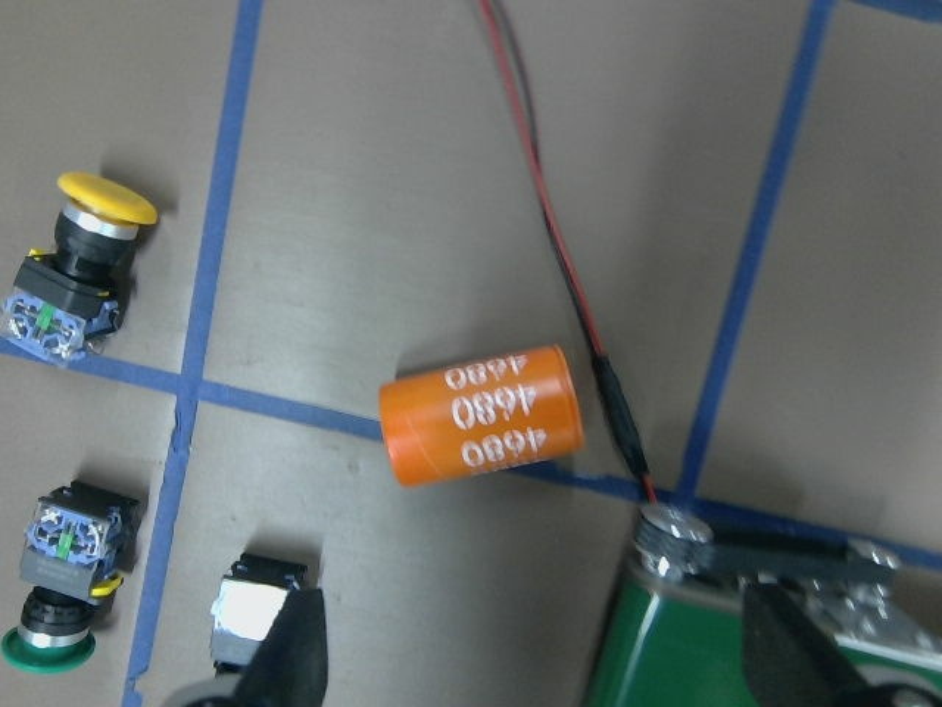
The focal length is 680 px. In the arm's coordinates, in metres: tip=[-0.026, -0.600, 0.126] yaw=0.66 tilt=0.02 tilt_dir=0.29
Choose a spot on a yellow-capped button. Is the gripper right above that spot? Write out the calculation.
Yellow-capped button: at (109, 199)
Spot straight below the gripper: (503, 470)
Offset right in the picture ≈ -0.147 m
Offset up in the picture ≈ 0.108 m
Picture right, in the arm's axes = (cos(yaw), sin(yaw)) = (cos(0.66), sin(0.66)) = (0.790, 0.613)
Picture up, in the arm's axes = (-sin(yaw), cos(yaw)) = (-0.613, 0.790)
Move = offset right × picture right + offset up × picture up = -0.147 × (0.790, 0.613) + 0.108 × (-0.613, 0.790) = (-0.182, -0.005) m
New position = tip + move = (-0.026, -0.600) + (-0.182, -0.005) = (-0.208, -0.605) m
Length of the move = √((-0.182)² + (-0.005)²) = 0.182 m
Lined up (within 0.02 m)? 0.182 ≥ 0.02, so no
